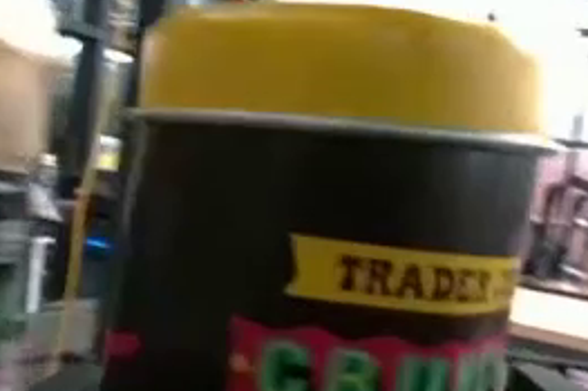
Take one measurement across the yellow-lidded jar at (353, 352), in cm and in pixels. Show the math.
True size ≈ 4.6 cm
Endpoints: (107, 320), (506, 373)
Apparent size = √((506 - 107)² + (373 - 320)²) = 403 px
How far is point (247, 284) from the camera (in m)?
0.074
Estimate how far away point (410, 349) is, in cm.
7.4
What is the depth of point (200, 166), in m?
0.075
